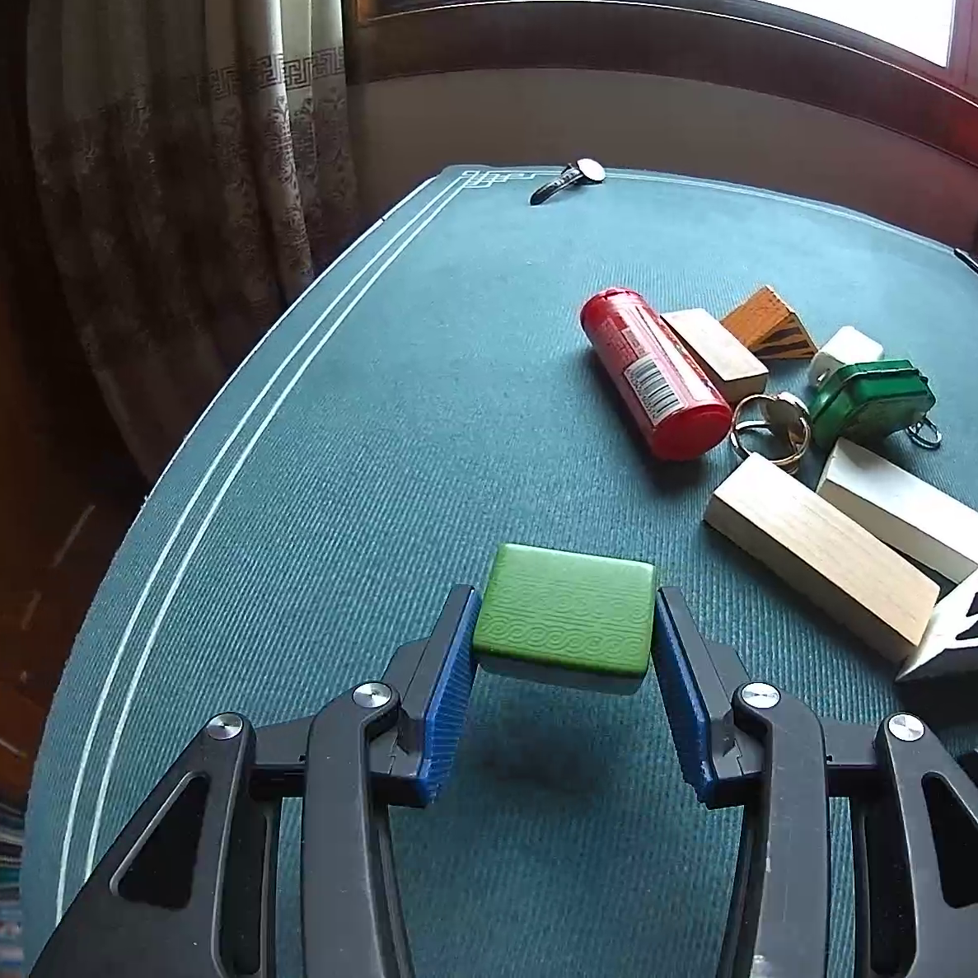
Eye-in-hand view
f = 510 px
When the white block at pixel x=915, y=518 and the green patterned box are compared by distance to the camera, the closer is the green patterned box.
The z-distance from the camera to the red cylinder is 180 millimetres.
The width across the red cylinder works out to 31 millimetres.
Width-wise, the green patterned box comes in at 36 millimetres.
